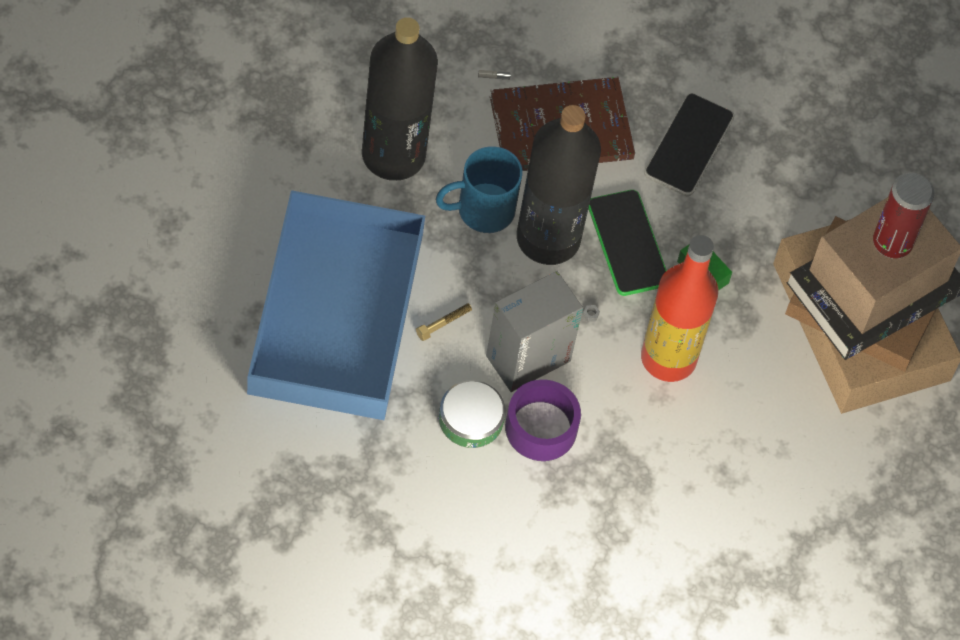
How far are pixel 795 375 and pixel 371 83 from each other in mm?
681

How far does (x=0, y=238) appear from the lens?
4.133 meters

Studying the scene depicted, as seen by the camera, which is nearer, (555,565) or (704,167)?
(555,565)

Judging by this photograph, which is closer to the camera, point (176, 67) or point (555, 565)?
point (555, 565)

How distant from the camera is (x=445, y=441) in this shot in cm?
404.6

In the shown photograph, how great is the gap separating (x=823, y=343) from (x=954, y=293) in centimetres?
18.3

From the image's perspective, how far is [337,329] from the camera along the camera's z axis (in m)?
4.107

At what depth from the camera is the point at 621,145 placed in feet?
13.969

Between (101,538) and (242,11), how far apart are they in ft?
2.680

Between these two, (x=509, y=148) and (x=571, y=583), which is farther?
(x=509, y=148)

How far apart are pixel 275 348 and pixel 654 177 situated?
0.579 meters

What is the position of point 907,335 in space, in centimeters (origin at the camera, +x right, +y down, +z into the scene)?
(55.6, 2.0, 405.7)

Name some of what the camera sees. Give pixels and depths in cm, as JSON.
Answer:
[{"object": "can", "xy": [903, 215], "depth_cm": 387.3}, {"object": "battery", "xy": [494, 74], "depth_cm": 430.4}]

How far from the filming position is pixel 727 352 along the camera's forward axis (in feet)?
13.586

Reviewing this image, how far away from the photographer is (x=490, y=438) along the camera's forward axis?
13.227 ft

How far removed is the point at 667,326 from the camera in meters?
3.990

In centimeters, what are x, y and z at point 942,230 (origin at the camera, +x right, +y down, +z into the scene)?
(59.2, -11.5, 399.7)

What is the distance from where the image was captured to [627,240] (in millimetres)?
4199
